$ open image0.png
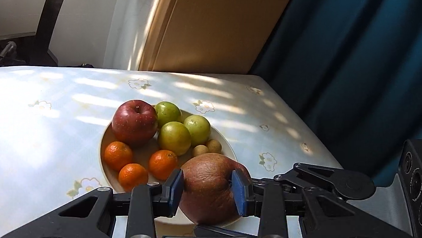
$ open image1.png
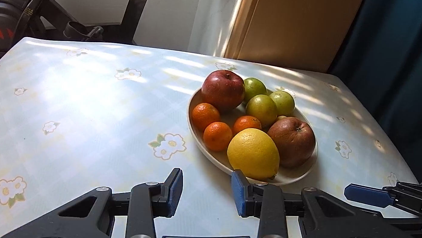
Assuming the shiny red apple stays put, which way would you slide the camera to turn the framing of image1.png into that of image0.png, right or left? Right.
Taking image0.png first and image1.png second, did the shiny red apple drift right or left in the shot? Right.
